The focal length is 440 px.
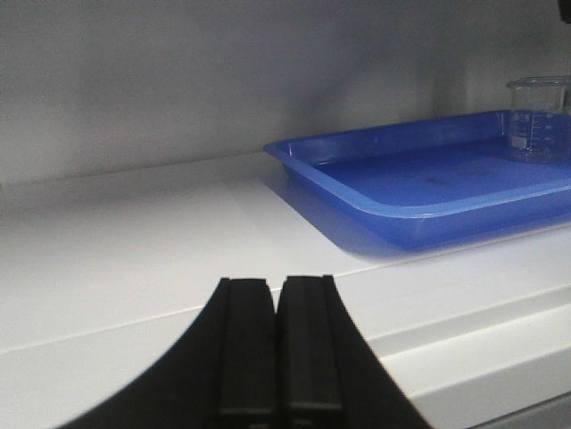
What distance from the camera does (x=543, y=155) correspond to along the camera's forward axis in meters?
0.422

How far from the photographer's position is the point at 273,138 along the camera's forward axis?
0.597 m

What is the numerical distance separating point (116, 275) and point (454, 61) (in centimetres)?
56.9

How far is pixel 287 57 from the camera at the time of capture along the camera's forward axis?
22.44 inches

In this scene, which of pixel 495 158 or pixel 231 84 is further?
pixel 231 84

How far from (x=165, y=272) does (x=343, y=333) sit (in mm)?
203

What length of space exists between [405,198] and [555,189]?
11.2 centimetres

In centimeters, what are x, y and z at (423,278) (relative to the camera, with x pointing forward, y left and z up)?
(23.6, -7.9, -4.5)

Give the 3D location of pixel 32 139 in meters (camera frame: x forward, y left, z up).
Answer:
(0.506, 0.277, 0.062)

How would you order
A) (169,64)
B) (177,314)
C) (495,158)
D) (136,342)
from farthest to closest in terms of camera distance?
1. (169,64)
2. (495,158)
3. (177,314)
4. (136,342)

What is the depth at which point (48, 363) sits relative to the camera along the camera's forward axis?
0.634ft

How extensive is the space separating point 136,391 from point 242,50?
0.526 metres

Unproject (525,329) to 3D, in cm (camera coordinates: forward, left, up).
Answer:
(19.7, -11.0, -6.0)

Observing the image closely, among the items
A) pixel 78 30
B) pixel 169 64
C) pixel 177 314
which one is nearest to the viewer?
pixel 177 314

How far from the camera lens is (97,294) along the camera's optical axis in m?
0.250

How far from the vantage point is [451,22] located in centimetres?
62.4

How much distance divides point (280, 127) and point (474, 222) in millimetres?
366

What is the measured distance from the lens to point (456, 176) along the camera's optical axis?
0.409 meters

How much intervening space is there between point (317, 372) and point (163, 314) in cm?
16.4

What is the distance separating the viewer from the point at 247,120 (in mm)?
579

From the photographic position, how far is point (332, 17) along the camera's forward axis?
1.876 feet

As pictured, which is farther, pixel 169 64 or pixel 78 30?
pixel 169 64

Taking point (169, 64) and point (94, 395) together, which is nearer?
point (94, 395)
